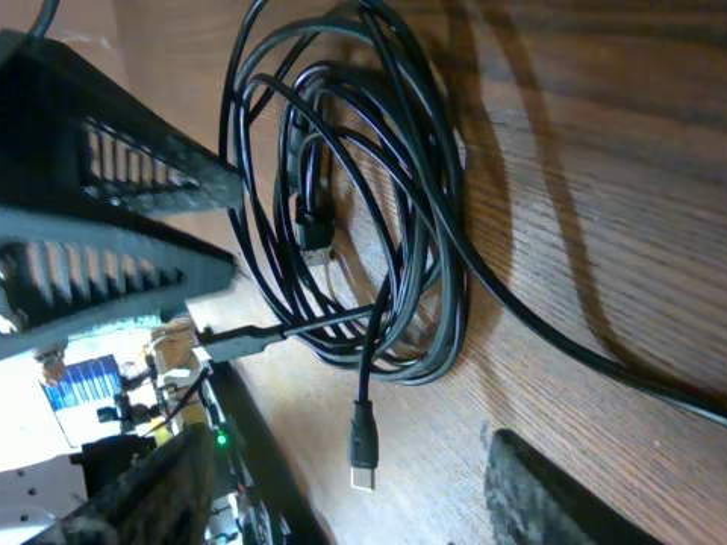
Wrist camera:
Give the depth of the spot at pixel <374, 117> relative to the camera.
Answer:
Maybe 14.8 cm.
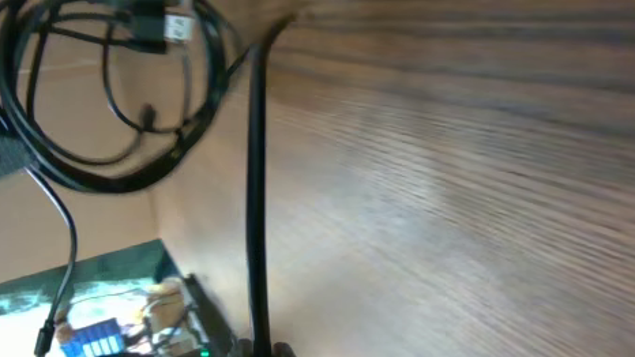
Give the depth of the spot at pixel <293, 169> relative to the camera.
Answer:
Maybe 25.3 cm.
